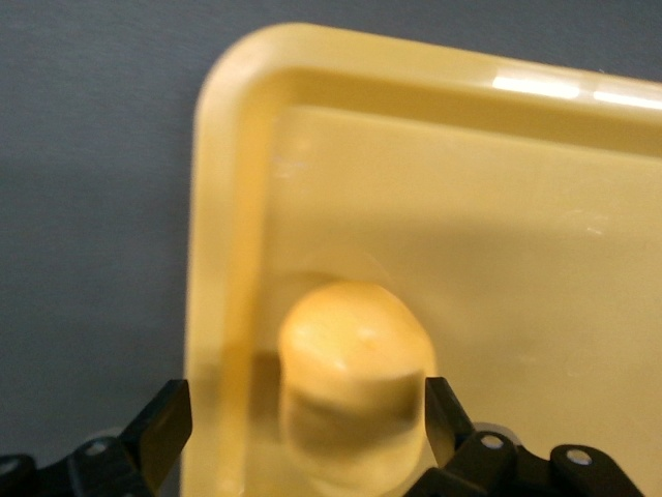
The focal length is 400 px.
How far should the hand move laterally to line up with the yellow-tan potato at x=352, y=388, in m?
right: 0.017 m

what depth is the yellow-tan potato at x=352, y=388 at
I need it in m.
about 0.147 m

